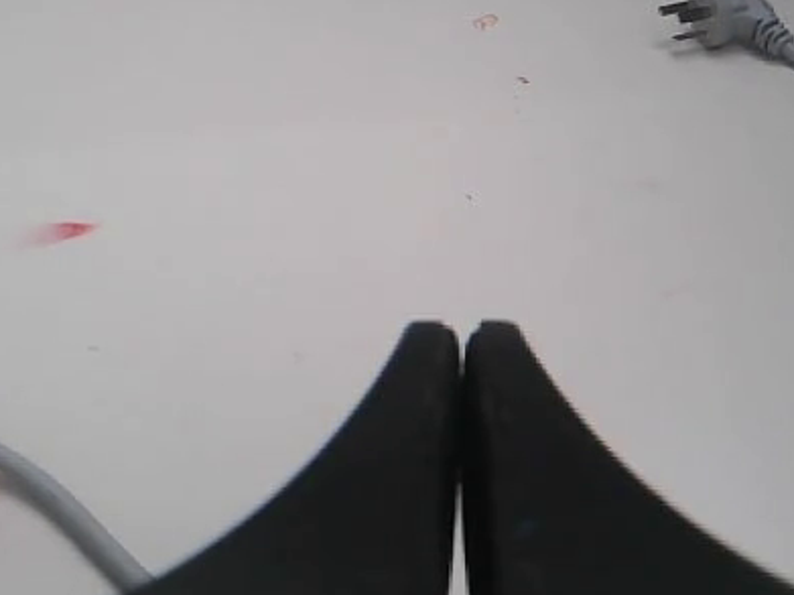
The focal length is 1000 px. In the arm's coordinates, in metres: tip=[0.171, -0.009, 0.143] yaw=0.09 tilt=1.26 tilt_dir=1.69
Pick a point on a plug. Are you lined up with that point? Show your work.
Plug: pixel (725, 15)
Where the gripper would land, going straight down: below the picture
Gap right in the picture ≈ 0.130 m
Gap up in the picture ≈ 0.368 m
Picture right, in the arm's axes = (cos(yaw), sin(yaw)) = (cos(0.09), sin(0.09)) = (0.996, 0.090)
Picture up, in the arm's axes = (-sin(yaw), cos(yaw)) = (-0.090, 0.996)
Move = gap right × picture right + gap up × picture up = 0.130 × (0.996, 0.090) + 0.368 × (-0.090, 0.996) = (0.096, 0.378) m
Goal = tip + move = (0.171, -0.009) + (0.096, 0.378) = (0.267, 0.369) m
Distance to move = √(0.096² + 0.378²) = 0.390 m
Lined up (within 0.02 m)? 0.390 ≥ 0.02, so no
